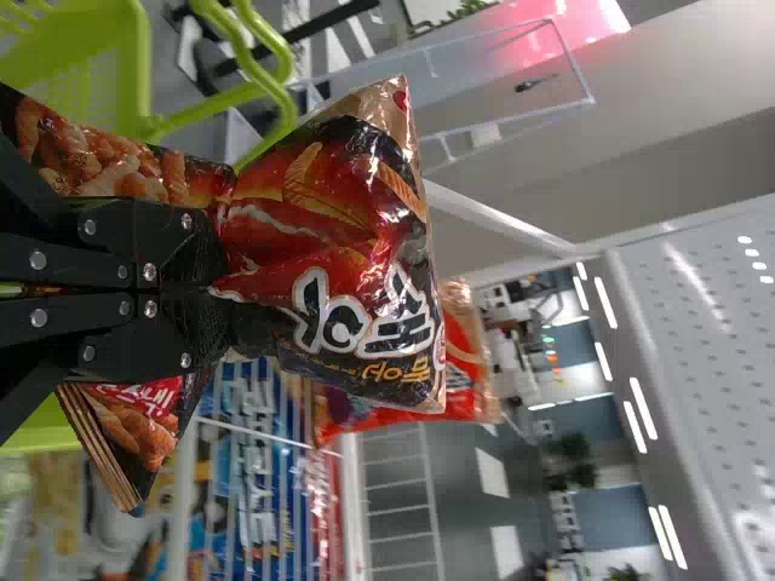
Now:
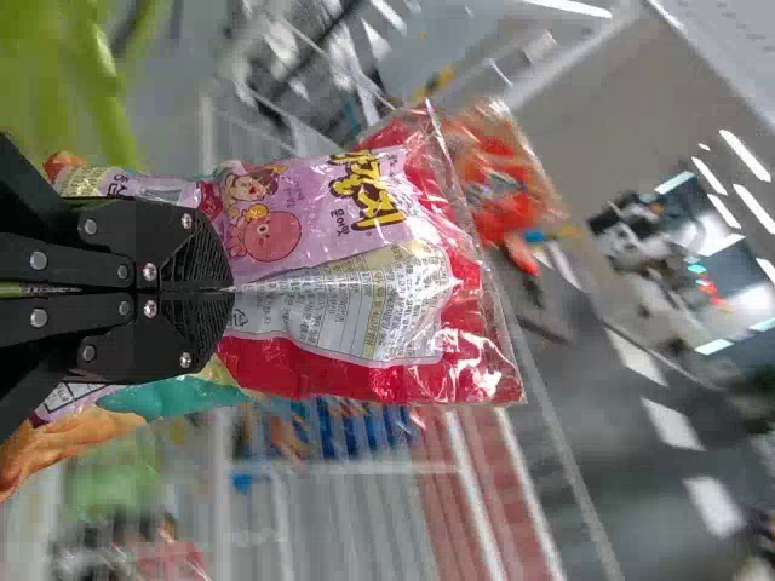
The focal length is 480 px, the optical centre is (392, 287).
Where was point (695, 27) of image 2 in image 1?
[630, 284]
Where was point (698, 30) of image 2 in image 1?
[631, 288]
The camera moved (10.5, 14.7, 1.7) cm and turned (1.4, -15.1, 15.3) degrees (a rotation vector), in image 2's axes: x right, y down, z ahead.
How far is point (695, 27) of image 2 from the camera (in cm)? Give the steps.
Same point in image 1: (630, 284)
Lens distortion: small
With the camera's turn undone = (630, 284) rotated by (-1.4, 15.1, -15.3) degrees = (804, 203)
Disparity in y = 203 - 27 = 176 px
Pixels from centre = 203 - 287 = -84 px
Depth = (focal length * move down - pixels from centre * move ahead) / disparity = (480 * 14.7 - (-84) * 1.7) / 176 = (7056 - (-142.8)) / 176 = 7198.8 / 176 = 40.9 cm
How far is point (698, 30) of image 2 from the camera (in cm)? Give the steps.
Same point in image 1: (631, 288)
Lens distortion: small
With the camera's turn undone = (631, 288) rotated by (-1.4, 15.1, -15.3) degrees = (807, 207)
Disparity in y = 207 - 30 = 177 px
Pixels from centre = 207 - 287 = -80 px
Depth = (focal length * move down - pixels from centre * move ahead) / disparity = (480 * 14.7 - (-80) * 1.7) / 177 = (7056 - (-136)) / 177 = 7192 / 177 = 40.6 cm
